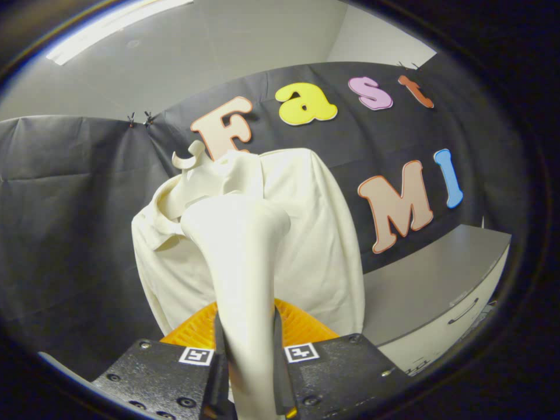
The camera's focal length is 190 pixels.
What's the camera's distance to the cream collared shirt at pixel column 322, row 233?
26.9 cm
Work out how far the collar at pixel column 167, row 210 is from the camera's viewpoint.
29.2 cm
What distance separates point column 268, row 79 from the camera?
64.4 cm
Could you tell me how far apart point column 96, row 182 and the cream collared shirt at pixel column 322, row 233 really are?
70.2 cm
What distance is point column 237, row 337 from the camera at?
8.4 cm
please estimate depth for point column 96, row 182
39.7 cm
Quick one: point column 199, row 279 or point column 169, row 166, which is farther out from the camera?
point column 169, row 166
